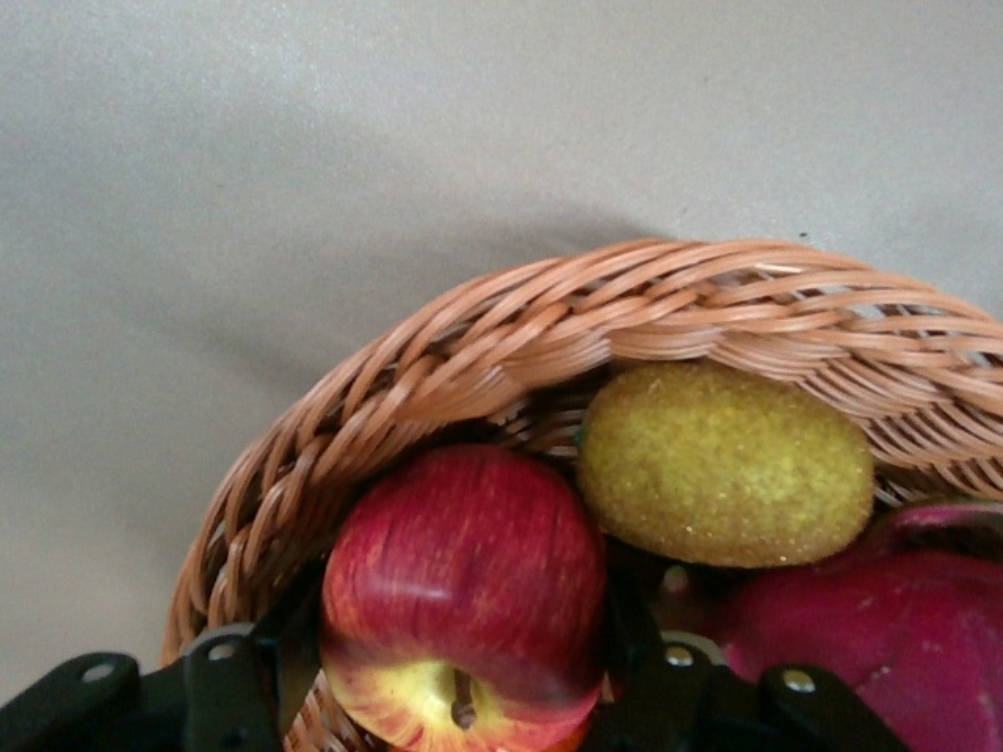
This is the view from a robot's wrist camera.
Question: Would a gripper moving from the red apple to the yellow-brown kiwi-like fruit near (x=724, y=462) need to go leftward in the frame?
Answer: no

Question: If the image is read out row by row starting from the top, is the yellow-brown kiwi-like fruit near (x=724, y=462) reached after the red apple?
Answer: no

Question: If a laser pointer held at the red apple put its dot on the yellow-brown kiwi-like fruit near (x=724, y=462), in which direction across the image was it shining, right or left?
Answer: right

